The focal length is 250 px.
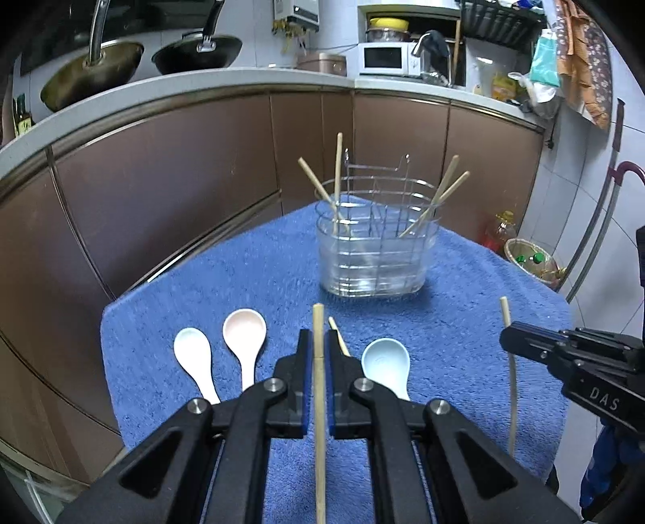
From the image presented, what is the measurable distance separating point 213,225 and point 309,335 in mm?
528

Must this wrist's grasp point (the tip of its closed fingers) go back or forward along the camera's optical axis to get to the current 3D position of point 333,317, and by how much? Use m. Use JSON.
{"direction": "forward", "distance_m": 0.168}

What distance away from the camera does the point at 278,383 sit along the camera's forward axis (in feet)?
0.263

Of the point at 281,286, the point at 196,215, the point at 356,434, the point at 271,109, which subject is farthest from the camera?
the point at 271,109

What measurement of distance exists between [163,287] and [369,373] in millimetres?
330

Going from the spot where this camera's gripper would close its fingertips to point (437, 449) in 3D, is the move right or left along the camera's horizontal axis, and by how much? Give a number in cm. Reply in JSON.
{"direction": "right", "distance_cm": 3.4}

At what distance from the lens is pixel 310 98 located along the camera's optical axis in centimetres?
70.4

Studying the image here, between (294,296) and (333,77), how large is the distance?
35.39 inches

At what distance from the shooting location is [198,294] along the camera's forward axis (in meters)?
0.331

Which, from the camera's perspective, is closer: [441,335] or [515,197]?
[441,335]

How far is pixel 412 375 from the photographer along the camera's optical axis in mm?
232

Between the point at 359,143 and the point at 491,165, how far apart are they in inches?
25.38

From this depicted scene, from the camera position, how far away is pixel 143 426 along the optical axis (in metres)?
0.172

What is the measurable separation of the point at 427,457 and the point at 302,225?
1.478ft

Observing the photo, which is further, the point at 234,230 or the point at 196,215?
the point at 234,230

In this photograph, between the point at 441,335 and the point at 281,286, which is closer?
the point at 441,335

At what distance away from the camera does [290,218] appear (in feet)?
1.653

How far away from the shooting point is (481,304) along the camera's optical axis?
11.75 inches

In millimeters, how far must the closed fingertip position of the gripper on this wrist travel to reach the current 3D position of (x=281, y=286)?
221

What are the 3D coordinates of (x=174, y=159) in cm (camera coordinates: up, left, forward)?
(22.6, 29.4, 40.1)

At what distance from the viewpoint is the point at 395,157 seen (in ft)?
3.457

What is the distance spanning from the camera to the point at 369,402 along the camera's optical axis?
0.072 metres

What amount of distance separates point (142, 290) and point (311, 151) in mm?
732

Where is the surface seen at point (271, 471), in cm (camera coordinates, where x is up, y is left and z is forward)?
(-17.3, 4.2, 15.8)

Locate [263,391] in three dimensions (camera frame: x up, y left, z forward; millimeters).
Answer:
(-41, 20, 77)

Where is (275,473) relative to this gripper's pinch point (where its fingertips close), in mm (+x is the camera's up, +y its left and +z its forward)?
(-140, 38, 27)

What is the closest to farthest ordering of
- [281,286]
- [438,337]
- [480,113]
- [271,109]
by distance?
[438,337] → [281,286] → [271,109] → [480,113]
